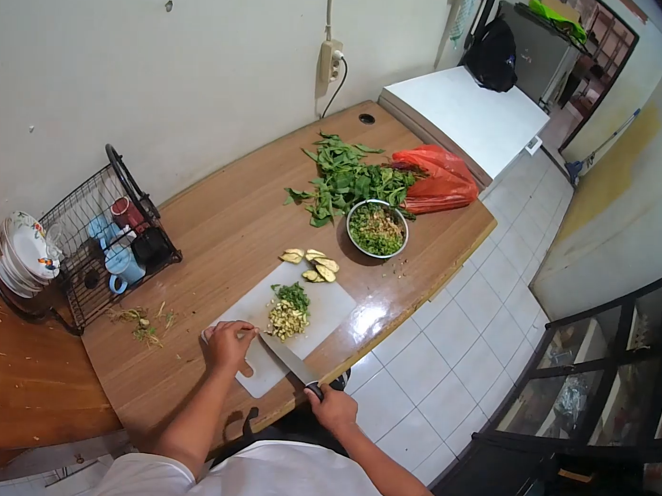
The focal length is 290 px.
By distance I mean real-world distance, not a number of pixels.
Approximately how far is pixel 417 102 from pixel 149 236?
110.5cm

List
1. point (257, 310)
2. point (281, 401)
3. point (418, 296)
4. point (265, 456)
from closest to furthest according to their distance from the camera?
point (265, 456) < point (281, 401) < point (257, 310) < point (418, 296)

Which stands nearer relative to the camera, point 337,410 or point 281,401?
point 337,410

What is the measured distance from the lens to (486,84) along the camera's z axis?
4.067 ft

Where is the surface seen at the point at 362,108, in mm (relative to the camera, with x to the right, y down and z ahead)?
(147, -579, 1108)

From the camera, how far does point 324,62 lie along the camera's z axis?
2.646 feet

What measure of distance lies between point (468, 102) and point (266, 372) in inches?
55.05

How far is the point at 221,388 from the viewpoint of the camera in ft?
1.651

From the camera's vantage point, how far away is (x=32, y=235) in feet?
1.386

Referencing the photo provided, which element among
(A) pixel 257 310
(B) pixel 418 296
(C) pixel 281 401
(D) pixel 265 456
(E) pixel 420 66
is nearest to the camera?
(D) pixel 265 456

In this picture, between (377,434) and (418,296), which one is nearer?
(418,296)

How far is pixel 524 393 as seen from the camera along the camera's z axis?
129.7 cm

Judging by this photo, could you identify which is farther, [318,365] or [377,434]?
[377,434]

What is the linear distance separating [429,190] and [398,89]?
0.536m

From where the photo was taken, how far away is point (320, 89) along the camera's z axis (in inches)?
36.33

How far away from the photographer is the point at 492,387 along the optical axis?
140.1 cm

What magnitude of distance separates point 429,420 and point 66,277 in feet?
5.682

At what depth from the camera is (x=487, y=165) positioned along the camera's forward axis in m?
0.970

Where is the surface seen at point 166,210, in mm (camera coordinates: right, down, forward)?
(-514, -124, 808)

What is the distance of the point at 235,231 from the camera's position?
2.641 feet

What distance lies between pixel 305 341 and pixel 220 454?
14.61 inches

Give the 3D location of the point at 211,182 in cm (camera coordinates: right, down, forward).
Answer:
(-37.6, -21.2, 85.5)

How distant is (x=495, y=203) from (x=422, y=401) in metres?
1.543
